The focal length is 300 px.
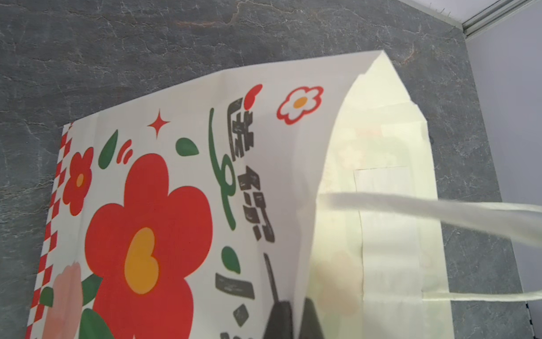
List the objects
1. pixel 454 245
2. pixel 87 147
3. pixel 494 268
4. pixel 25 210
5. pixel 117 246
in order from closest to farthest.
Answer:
pixel 117 246 → pixel 87 147 → pixel 25 210 → pixel 454 245 → pixel 494 268

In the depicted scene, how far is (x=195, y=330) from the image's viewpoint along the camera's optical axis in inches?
4.92

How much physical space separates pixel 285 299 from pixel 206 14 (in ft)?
1.293

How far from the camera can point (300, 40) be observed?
467 mm

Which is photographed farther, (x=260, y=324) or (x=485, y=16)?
(x=485, y=16)

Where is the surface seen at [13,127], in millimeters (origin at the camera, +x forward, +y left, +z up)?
(290, 239, 38)

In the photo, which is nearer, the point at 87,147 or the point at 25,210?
the point at 87,147

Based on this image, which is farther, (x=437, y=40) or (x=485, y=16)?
(x=485, y=16)

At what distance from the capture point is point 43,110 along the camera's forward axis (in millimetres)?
302

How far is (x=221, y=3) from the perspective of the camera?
41.6 cm

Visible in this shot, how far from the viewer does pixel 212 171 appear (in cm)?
13.8

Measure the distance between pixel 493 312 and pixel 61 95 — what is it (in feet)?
2.435

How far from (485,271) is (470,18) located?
597 millimetres

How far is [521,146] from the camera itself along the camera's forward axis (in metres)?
0.660

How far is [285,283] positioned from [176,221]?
0.068 meters

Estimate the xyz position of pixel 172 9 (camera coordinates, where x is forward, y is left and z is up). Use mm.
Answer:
(381, 126, 193)

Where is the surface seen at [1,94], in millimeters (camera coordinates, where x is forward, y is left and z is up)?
(290, 251, 67)

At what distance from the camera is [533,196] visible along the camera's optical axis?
2.111ft

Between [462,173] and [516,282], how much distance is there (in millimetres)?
239

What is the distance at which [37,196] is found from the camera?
29.0 centimetres

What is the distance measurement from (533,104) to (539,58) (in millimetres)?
97

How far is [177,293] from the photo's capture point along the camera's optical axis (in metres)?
0.136

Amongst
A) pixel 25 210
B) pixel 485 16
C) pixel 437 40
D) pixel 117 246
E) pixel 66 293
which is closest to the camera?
pixel 117 246
